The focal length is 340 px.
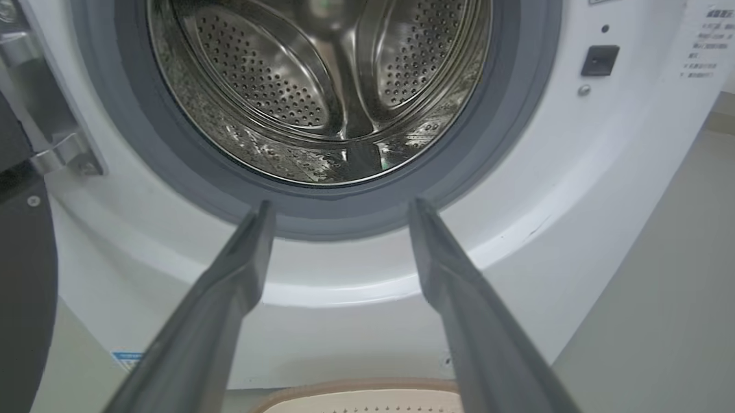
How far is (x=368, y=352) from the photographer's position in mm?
455

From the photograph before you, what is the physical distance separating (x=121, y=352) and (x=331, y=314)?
0.290 metres

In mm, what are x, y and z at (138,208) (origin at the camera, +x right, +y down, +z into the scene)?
(-218, 2, 308)

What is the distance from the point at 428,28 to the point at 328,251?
468mm

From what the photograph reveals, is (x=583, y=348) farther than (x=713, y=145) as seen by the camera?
No

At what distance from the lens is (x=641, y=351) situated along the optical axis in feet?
1.906

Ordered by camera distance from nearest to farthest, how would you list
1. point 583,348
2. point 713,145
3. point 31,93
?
point 31,93 < point 583,348 < point 713,145

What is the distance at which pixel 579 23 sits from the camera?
0.773ft

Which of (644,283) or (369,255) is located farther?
(644,283)

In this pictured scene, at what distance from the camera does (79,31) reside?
211 millimetres

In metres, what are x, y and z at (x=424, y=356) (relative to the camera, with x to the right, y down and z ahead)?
(0.076, 0.204, 0.471)

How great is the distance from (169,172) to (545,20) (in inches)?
12.55

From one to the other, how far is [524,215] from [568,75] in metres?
0.136

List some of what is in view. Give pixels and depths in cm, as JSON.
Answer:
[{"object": "metal hinge", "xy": [29, 90], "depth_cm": 22.4}]

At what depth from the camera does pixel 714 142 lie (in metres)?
1.140

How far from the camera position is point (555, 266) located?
36.8cm

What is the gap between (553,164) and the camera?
12.21 inches

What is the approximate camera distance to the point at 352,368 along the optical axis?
0.480 meters
